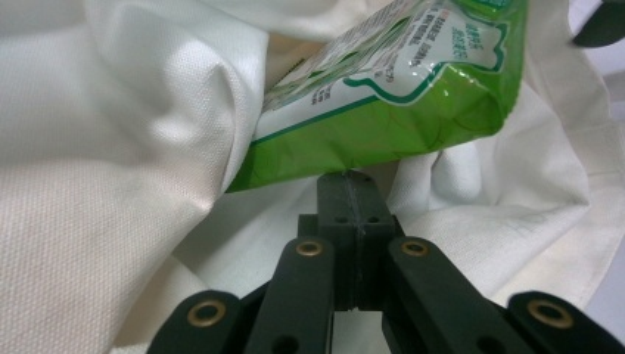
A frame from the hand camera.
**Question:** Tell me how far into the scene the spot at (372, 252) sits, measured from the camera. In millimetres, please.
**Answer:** It's 76 millimetres away.

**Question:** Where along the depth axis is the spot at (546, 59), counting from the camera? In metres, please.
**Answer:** Close to 0.175 metres.

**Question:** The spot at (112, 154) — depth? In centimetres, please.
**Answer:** It's about 11.0 centimetres away.

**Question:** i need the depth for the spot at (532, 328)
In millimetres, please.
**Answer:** 52 millimetres from the camera.

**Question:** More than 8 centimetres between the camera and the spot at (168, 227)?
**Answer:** Yes.

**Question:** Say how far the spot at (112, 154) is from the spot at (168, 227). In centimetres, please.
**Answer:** It comes to 3.2 centimetres.

